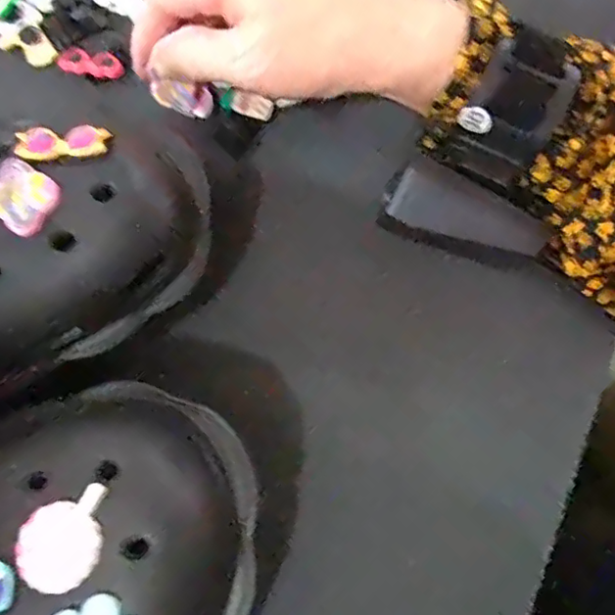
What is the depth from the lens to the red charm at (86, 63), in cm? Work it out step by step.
Edges: (57, 58), (124, 69)
Actual size across the view ≈ 3.7 cm
Size in the image = √((124 − 57)² + (69 − 58)²) = 68 px
Focal length ≈ 600 px
Distance from the camera = focal length × actual size ÷ size in the image = 600 × 3.7 ÷ 68 = 32.6 cm
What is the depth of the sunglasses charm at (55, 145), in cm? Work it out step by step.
Edges: (14, 143), (110, 139)
Actual size across the view ≈ 3.4 cm
Size in the image = √((110 − 14)² + (143 − 139)²) = 96 px
Distance from the camera = focal length × actual size ÷ size in the image = 600 × 3.4 ÷ 96 = 21.2 cm
